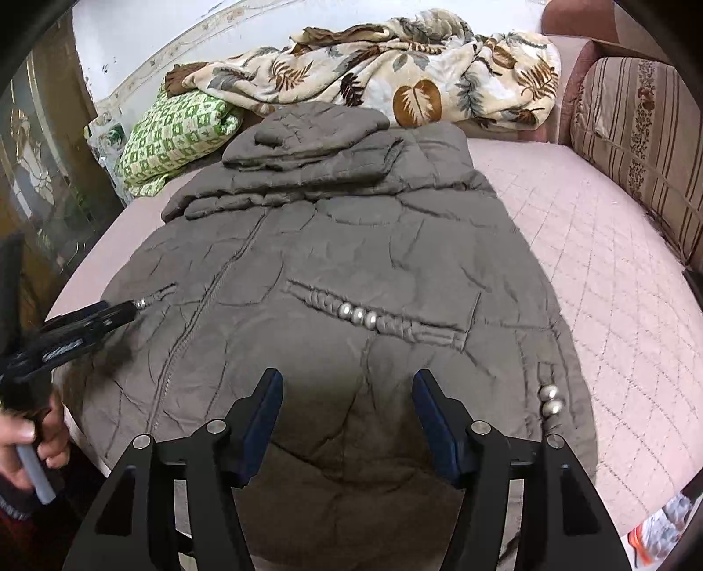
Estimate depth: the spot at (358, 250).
Approx. 21.9 centimetres
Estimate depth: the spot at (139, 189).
Approx. 65.2 centimetres
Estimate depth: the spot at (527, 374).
Approx. 12.4 centimetres
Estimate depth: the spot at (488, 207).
Approx. 21.8 centimetres
